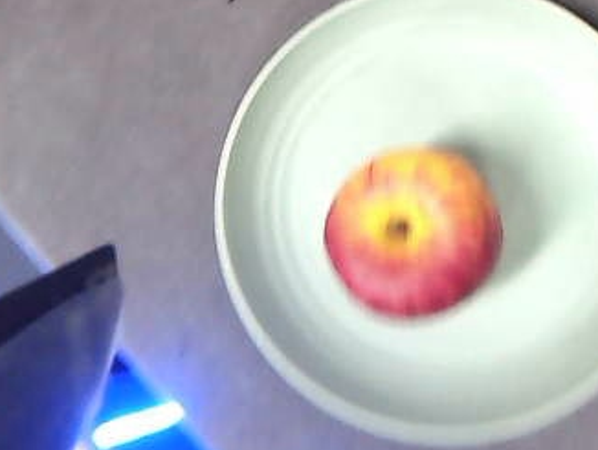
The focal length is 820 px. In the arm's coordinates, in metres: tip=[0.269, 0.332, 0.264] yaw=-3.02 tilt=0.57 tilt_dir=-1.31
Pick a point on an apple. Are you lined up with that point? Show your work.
Apple: at (415, 234)
Where the gripper would land: (440, 272)
Gap right in the picture ≈ -0.010 m
Gap up in the picture ≈ 0.013 m
Picture right, in the arm's axes = (cos(yaw), sin(yaw)) = (cos(-3.02), sin(-3.02)) = (-0.993, -0.121)
Picture up, in the arm's axes = (-sin(yaw), cos(yaw)) = (0.121, -0.993)
Move = gap right × picture right + gap up × picture up = -0.010 × (-0.993, -0.121) + 0.013 × (0.121, -0.993) = (0.012, -0.012) m
New position = tip + move = (0.269, 0.332) + (0.012, -0.012) = (0.281, 0.320) m
Distance to move = √(0.012² + (-0.012)²) = 0.017 m
Lined up (within 0.02 m)? 0.017 < 0.02, so yes
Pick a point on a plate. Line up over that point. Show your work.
Plate: at (573, 131)
Where the gripper would land: (440, 272)
Gap right in the picture ≈ 0.057 m
Gap up in the picture ≈ 0.063 m
Picture right, in the arm's axes = (cos(yaw), sin(yaw)) = (cos(-3.02), sin(-3.02)) = (-0.993, -0.121)
Picture up, in the arm's axes = (-sin(yaw), cos(yaw)) = (0.121, -0.993)
Move = gap right × picture right + gap up × picture up = 0.057 × (-0.993, -0.121) + 0.063 × (0.121, -0.993) = (-0.049, -0.069) m
New position = tip + move = (0.269, 0.332) + (-0.049, -0.069) = (0.220, 0.263) m
Distance to move = √((-0.049)² + (-0.069)²) = 0.085 m
Lined up before moving (within 0.02 m)? 0.085 ≥ 0.02, so no
